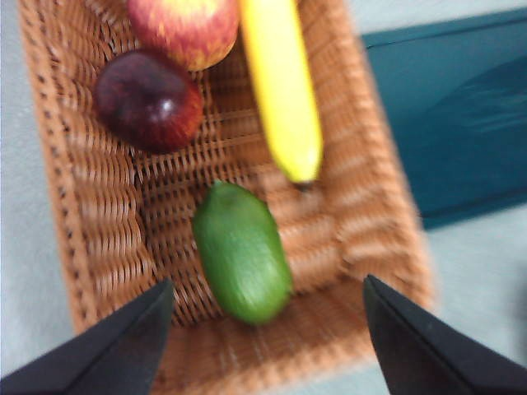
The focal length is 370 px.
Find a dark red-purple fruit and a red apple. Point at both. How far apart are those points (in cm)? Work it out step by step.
Dark red-purple fruit: pixel (147, 100), depth ~ 21.3 cm
Red apple: pixel (184, 26), depth ~ 22.3 cm
Difference across the image ~ 5.0 cm
Depth difference = 22.3 - 21.3 = 1.0 cm
Distance = sqrt(difference across the image**2 + depth difference**2) = sqrt(5.0**2 + 1.0**2) = 5.1 cm
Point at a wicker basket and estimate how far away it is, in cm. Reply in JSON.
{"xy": [65, 205], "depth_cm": 20.4}
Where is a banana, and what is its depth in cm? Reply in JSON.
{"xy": [282, 91], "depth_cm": 24.4}
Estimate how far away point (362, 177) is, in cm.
24.0
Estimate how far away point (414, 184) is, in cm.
29.3
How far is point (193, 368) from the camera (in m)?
0.20
